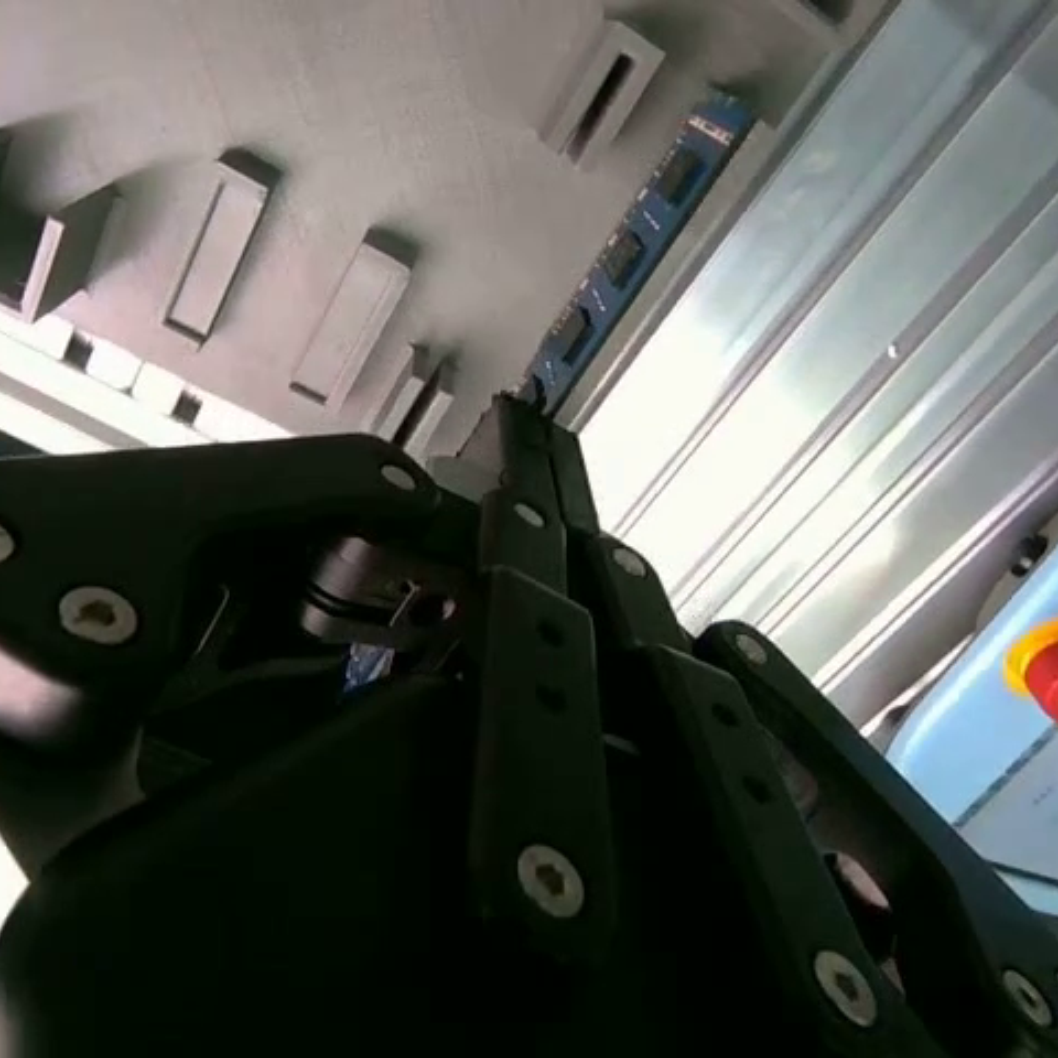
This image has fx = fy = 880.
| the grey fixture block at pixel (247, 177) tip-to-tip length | 5.8 cm. |
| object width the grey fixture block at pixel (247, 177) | 1.5 cm. |
